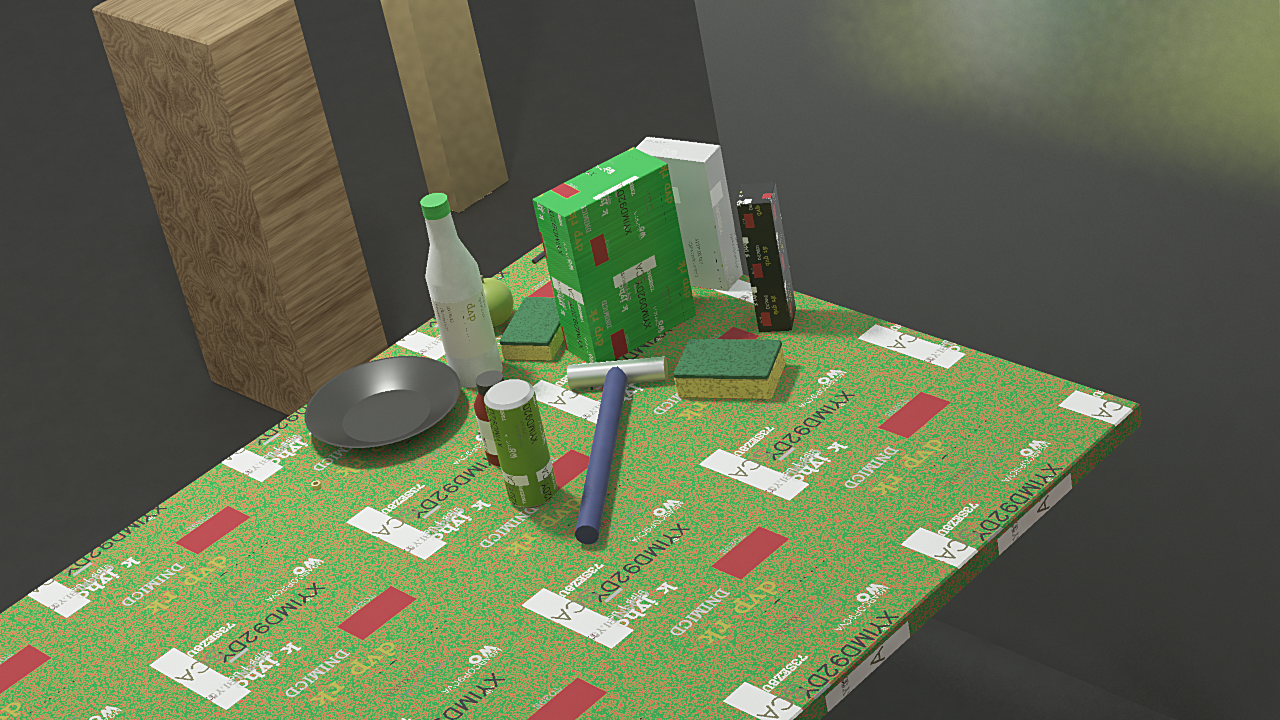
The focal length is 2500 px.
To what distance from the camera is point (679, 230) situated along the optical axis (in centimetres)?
282.9

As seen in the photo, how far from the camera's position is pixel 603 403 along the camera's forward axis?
2728mm

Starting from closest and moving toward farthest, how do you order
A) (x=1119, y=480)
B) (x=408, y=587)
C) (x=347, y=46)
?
(x=408, y=587), (x=1119, y=480), (x=347, y=46)

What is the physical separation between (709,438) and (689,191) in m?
0.333

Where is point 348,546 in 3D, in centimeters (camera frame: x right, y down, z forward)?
(-30.7, 19.6, 262.9)

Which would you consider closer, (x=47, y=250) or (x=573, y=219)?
(x=573, y=219)

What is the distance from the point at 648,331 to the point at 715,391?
0.514ft

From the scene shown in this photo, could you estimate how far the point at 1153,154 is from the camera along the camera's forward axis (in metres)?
2.791

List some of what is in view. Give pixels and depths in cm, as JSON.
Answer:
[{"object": "bottle", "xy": [458, 297], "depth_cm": 277.9}, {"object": "box", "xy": [701, 210], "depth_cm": 287.1}]

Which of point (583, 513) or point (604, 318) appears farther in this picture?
point (604, 318)

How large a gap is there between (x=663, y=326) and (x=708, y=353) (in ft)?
0.402

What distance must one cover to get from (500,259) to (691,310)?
172.6cm

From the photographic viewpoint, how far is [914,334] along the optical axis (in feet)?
9.118

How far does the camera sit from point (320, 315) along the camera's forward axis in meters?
4.120

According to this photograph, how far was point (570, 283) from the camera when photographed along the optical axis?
2786 mm

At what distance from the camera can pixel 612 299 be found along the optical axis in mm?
2805

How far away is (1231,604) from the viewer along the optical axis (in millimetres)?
3083

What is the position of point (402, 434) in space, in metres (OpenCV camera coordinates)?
(-0.264, 0.083, 2.782)
